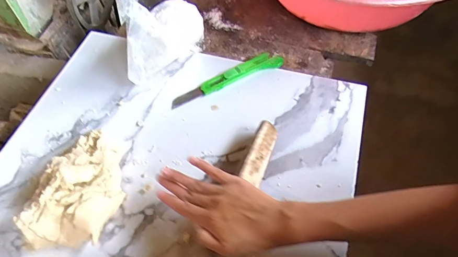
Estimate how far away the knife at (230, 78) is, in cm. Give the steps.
Opposite edges: (172, 101), (283, 58)
Physical span across the line of sight: about 19.3 cm
Apparent span = sqrt((283 - 172)^2 + (101 - 58)^2) = 119 px
Focal length: about 330 px
Distance = focal length * physical span / apparent span = 330 * 19.3 / 119 = 53.5 cm
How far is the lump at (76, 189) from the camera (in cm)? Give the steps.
Opposite edges: (106, 137), (34, 248)
Physical span across the line of sight: about 16.8 cm
Apparent span = sqrt((106 - 34)^2 + (248 - 137)^2) = 132 px
Distance = focal length * physical span / apparent span = 330 * 16.8 / 132 = 42.0 cm
